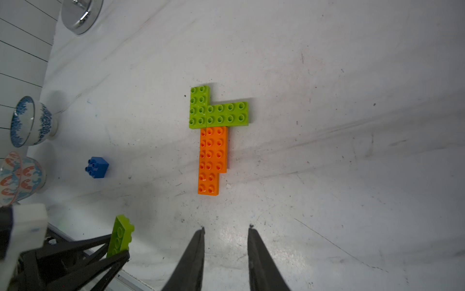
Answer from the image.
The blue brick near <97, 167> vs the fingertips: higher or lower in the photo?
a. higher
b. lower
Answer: a
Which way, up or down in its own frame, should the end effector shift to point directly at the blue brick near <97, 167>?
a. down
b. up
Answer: a
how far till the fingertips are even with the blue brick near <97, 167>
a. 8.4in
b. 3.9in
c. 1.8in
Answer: a
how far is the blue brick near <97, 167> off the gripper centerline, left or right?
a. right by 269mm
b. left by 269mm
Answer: b
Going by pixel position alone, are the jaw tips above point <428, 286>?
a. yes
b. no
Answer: a
